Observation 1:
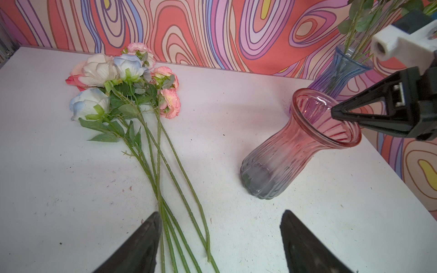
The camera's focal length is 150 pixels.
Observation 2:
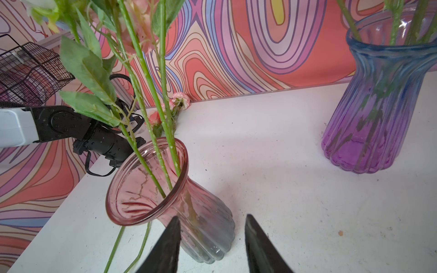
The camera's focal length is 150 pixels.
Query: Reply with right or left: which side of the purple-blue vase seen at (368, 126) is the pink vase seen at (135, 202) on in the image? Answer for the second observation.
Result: Left.
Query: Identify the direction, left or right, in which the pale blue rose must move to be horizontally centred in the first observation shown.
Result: Right.
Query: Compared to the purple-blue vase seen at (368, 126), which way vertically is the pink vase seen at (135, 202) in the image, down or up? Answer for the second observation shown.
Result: Down.
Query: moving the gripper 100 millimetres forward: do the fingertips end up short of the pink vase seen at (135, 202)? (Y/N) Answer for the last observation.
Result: N.
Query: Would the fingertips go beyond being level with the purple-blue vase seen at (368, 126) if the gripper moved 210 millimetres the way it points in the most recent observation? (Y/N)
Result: Y.
